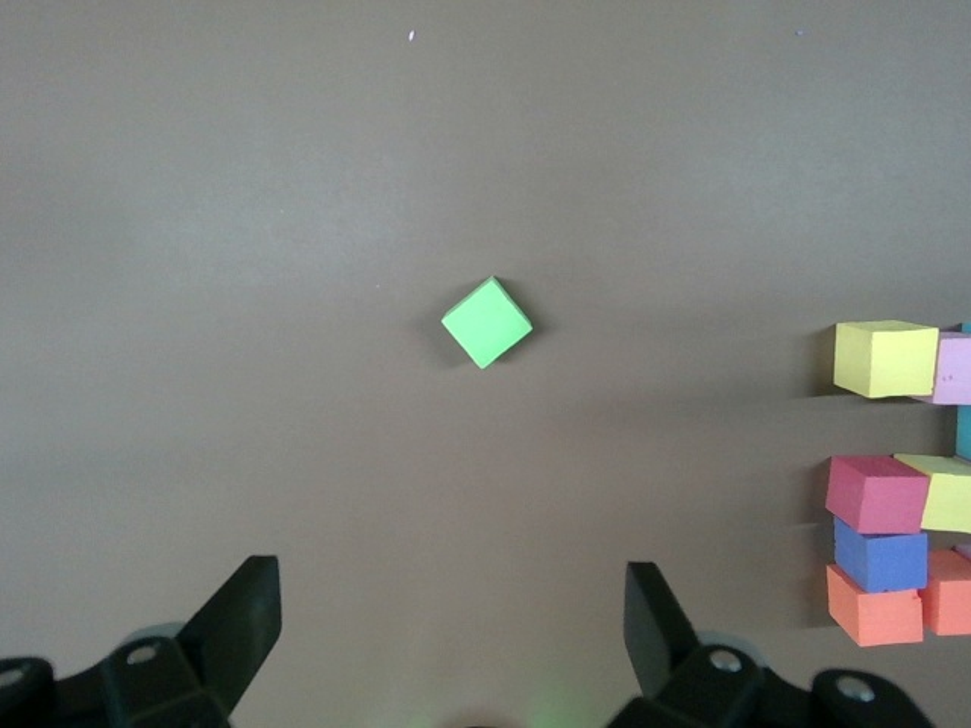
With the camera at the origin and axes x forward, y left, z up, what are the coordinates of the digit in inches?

20.9, -14.2, 0.5

